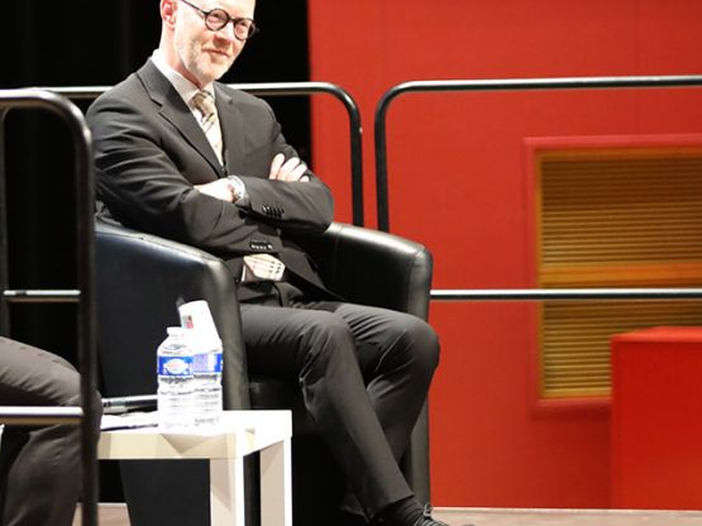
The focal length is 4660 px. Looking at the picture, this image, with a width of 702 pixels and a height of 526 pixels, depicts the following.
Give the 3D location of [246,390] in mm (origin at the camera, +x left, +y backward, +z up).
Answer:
(175, -7767, -212)

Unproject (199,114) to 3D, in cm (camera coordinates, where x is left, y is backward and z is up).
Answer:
(27, -841, 27)

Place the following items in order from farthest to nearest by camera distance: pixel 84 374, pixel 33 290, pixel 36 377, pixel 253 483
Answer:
pixel 33 290 > pixel 253 483 > pixel 36 377 > pixel 84 374

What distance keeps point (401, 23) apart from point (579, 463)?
1226mm

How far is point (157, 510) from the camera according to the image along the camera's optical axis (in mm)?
7969

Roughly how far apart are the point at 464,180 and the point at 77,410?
6600 mm

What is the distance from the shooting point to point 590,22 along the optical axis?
39.2 ft

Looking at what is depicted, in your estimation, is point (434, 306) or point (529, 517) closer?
point (529, 517)

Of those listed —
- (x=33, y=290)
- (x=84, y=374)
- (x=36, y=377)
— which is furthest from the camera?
(x=33, y=290)

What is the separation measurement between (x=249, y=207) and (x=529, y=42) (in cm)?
387

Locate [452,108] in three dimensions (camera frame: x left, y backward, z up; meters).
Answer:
(-0.26, -12.04, 0.40)

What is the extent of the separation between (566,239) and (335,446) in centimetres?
440

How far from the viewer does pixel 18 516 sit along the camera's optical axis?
21.7ft

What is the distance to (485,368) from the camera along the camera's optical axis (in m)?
12.1

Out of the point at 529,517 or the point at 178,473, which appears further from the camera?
the point at 529,517

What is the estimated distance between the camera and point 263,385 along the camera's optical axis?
799 cm

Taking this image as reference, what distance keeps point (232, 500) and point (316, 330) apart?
0.72 meters

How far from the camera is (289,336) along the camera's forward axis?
25.8 ft

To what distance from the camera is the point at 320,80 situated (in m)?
12.0

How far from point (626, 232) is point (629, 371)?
2.68 feet

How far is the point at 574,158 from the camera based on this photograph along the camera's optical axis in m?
12.1

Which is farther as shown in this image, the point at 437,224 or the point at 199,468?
the point at 437,224

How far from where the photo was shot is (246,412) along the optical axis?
763cm
